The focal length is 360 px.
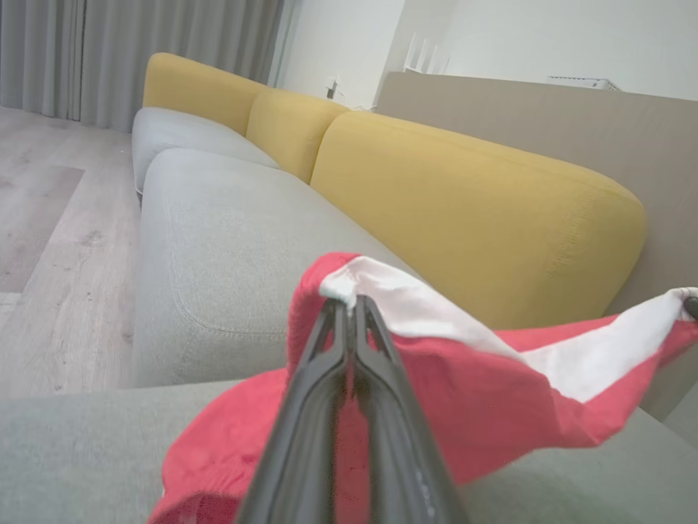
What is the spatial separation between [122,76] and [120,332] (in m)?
2.863

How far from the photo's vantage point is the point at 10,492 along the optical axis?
0.584 ft

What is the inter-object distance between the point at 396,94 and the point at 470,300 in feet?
3.996

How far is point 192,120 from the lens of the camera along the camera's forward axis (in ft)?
6.463

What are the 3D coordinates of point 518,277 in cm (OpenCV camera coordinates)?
(33.5, 3.1, 70.1)

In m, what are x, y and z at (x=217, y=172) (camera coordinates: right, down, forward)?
(-0.378, -0.256, 1.029)

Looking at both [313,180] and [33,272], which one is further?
[313,180]

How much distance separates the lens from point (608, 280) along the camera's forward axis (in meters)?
0.728

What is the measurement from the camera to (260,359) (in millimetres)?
457

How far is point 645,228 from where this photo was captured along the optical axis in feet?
2.397

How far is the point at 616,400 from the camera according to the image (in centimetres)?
17.4

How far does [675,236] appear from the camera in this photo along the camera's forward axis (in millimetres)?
744

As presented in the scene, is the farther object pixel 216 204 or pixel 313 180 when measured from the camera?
pixel 313 180

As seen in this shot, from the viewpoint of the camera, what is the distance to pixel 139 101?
293.5cm

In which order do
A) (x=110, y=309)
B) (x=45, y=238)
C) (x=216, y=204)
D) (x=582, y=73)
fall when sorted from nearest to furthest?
(x=216, y=204) → (x=110, y=309) → (x=45, y=238) → (x=582, y=73)

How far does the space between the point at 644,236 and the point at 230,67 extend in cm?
336.1

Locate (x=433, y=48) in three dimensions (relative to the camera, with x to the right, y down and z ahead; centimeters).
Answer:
(42.2, -106.2, 179.4)

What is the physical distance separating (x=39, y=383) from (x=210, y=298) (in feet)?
1.553

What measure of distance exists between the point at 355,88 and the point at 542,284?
64.71 inches

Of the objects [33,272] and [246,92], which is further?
[246,92]

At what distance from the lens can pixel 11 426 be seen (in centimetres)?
21.7

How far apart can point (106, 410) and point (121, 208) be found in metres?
1.504

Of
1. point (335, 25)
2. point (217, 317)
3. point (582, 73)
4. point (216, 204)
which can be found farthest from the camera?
point (335, 25)
